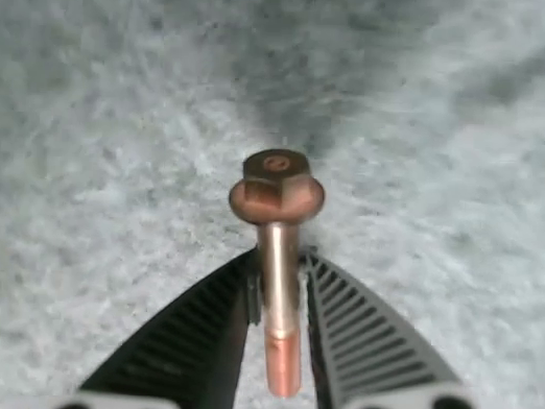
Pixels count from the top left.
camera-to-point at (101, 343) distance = 172 millimetres
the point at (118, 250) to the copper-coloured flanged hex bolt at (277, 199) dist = 74 millimetres
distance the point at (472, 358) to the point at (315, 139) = 101 millimetres
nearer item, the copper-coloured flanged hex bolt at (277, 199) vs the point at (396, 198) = The copper-coloured flanged hex bolt at (277, 199)
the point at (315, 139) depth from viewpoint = 137 millimetres
